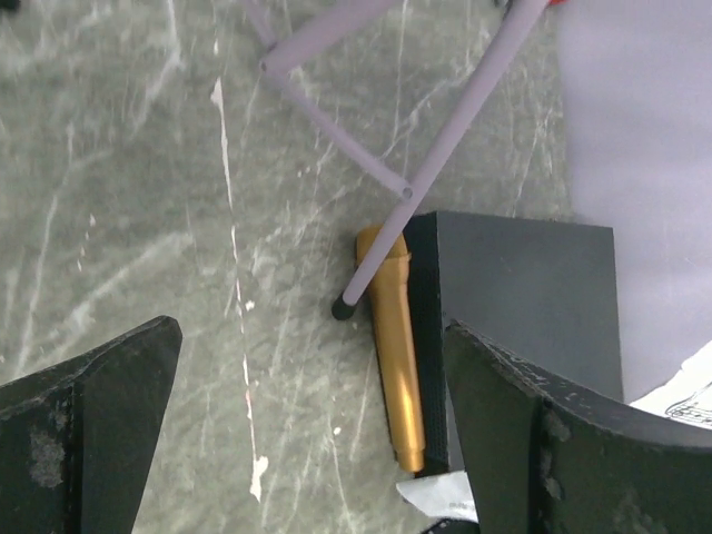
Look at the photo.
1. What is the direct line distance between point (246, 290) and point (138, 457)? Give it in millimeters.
The distance is about 261 mm.
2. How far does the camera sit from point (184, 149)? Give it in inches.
It's roughly 13.5 in from the lens.
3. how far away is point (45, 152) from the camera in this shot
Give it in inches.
About 11.1 in.
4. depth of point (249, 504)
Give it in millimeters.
The depth is 363 mm.
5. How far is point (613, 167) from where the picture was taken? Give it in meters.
I'd say 0.783 m.
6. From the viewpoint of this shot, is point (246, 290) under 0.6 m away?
Yes
